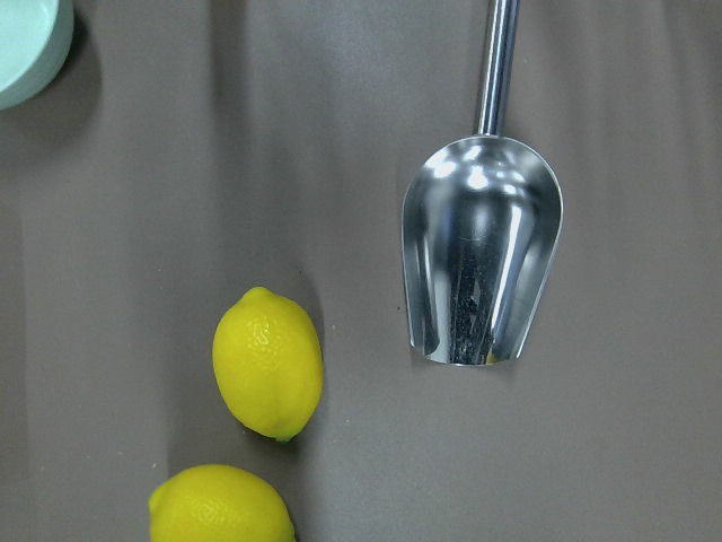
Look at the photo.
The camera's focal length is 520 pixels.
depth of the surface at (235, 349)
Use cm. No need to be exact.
about 30 centimetres

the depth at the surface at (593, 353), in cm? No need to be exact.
about 35 centimetres

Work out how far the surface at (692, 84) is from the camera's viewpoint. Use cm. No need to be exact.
about 35 centimetres

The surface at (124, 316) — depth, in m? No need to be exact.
about 0.36 metres

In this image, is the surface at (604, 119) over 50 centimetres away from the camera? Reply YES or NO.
NO

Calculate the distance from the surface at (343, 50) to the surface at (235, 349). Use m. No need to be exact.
about 0.21 metres

